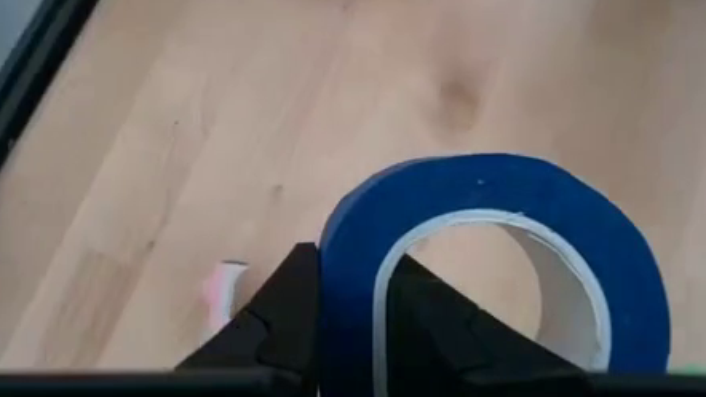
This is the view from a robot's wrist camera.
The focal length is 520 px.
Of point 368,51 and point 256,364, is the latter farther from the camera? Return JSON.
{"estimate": false}
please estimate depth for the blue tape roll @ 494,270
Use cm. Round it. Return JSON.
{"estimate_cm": 31}
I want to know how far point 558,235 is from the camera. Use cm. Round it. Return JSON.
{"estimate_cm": 10}
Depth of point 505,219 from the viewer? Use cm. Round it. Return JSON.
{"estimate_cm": 10}
